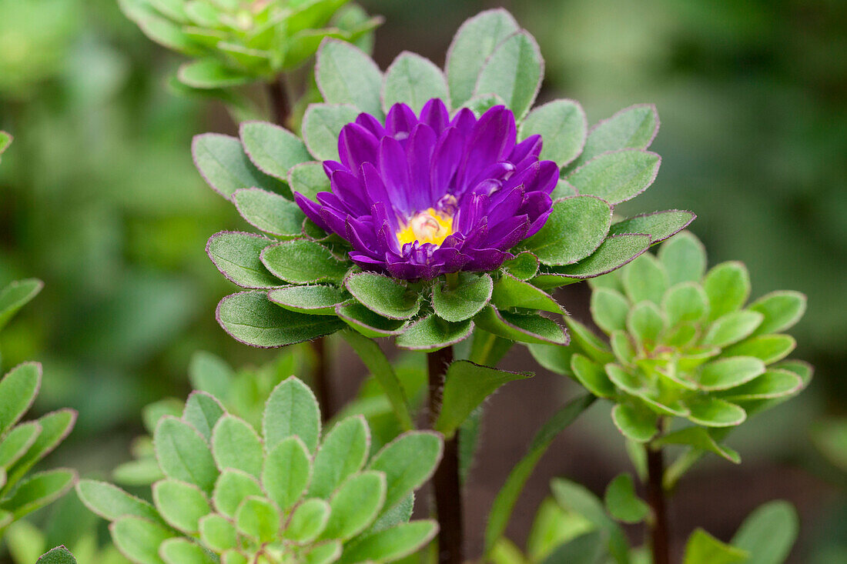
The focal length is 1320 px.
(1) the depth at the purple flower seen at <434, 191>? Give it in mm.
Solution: around 262 mm
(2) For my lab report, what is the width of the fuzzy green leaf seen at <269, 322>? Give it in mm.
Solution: around 10 mm
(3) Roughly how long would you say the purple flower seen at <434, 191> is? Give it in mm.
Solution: around 49 mm
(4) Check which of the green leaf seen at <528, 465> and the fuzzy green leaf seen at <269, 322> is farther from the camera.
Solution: the green leaf
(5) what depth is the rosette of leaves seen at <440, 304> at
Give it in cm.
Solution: around 23.7 cm
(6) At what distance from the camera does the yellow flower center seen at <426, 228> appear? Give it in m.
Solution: around 0.268 m
